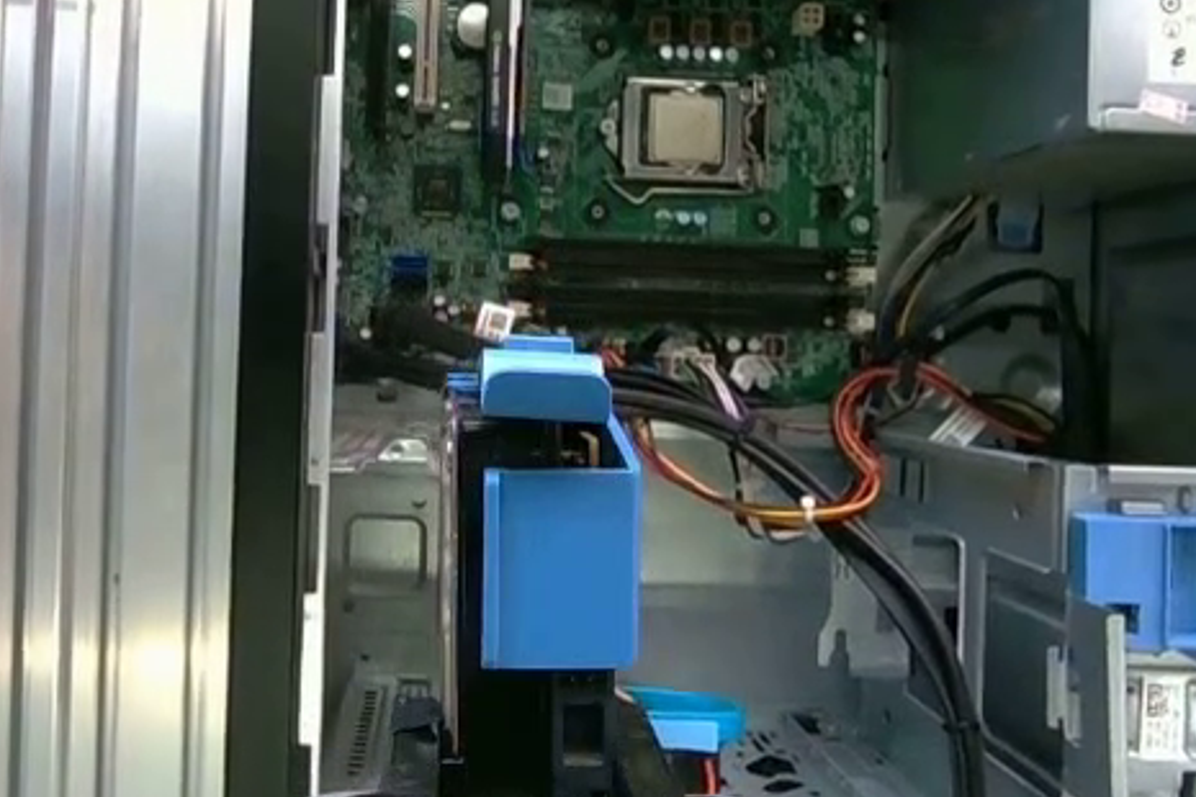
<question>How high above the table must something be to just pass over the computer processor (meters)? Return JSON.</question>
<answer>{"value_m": 0.02}</answer>
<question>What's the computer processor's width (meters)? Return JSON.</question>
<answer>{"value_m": 0.07}</answer>
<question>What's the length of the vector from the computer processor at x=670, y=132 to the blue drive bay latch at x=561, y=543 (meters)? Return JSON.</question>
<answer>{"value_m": 0.35}</answer>
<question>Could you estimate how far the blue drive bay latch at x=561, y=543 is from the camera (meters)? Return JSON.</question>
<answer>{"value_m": 0.13}</answer>
